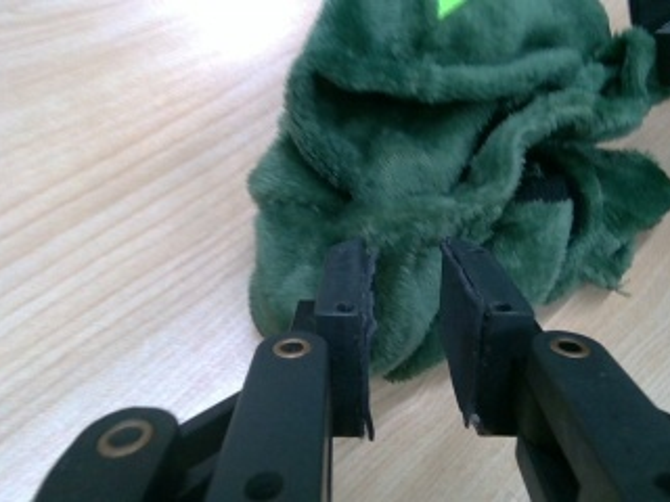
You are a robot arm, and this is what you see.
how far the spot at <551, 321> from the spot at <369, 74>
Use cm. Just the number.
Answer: 12.0
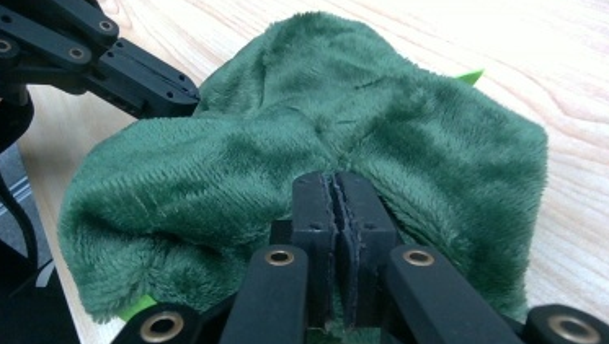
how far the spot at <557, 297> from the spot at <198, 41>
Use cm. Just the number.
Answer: 28.0
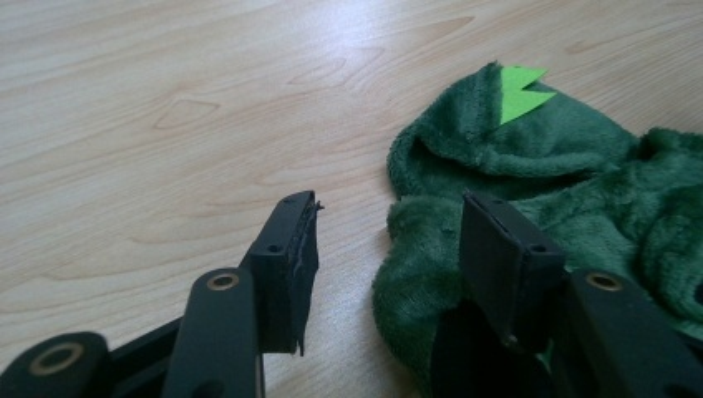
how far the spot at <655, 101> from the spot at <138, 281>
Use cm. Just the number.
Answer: 28.3
